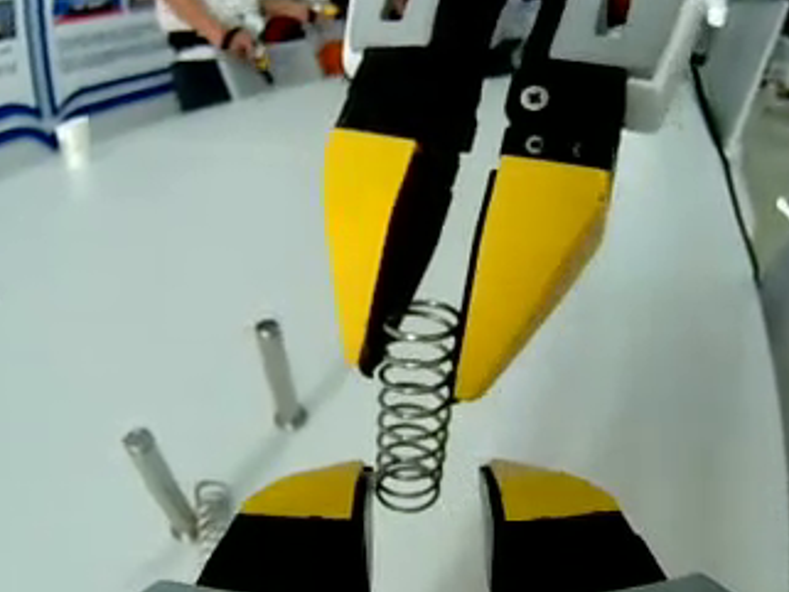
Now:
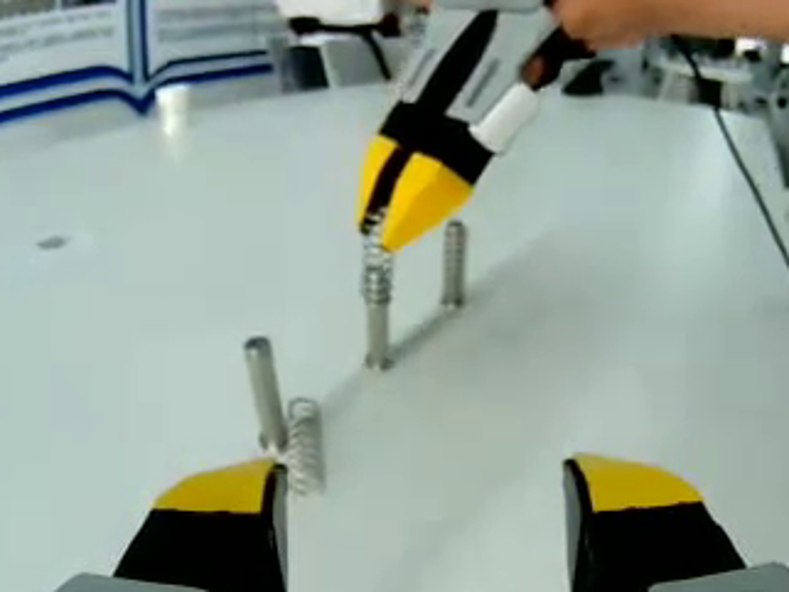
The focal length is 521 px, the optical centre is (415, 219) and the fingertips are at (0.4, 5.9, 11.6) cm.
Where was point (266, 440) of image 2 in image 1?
[178, 532]
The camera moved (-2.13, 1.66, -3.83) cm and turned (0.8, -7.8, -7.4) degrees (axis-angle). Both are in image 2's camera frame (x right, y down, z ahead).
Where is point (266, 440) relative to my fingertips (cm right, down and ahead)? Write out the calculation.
Same point in image 1: (178, 532)
Lens distortion: too large to triangulate
Estimated depth ≈ 21.7 cm
Right of the camera ≈ -6.8 cm
Down from the camera ≈ 10.2 cm
Offset = (right, down, depth) - fingertips = (-6.8, 10.2, 21.7) - (0.4, 5.9, 11.6) = (-7.2, 4.3, 10.1) cm
Would closing now pinch that exact spot? no
